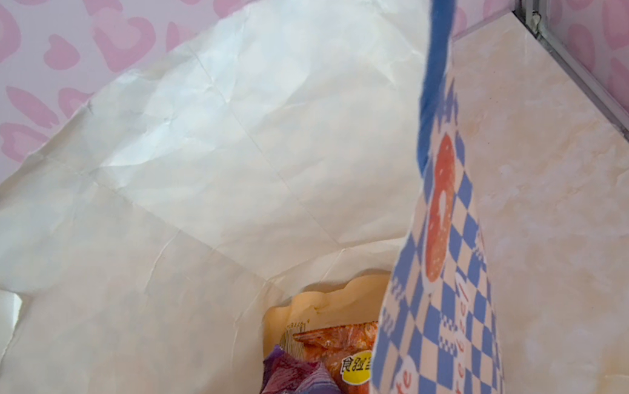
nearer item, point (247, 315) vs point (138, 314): point (138, 314)
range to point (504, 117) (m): 0.44
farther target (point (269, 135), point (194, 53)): point (269, 135)
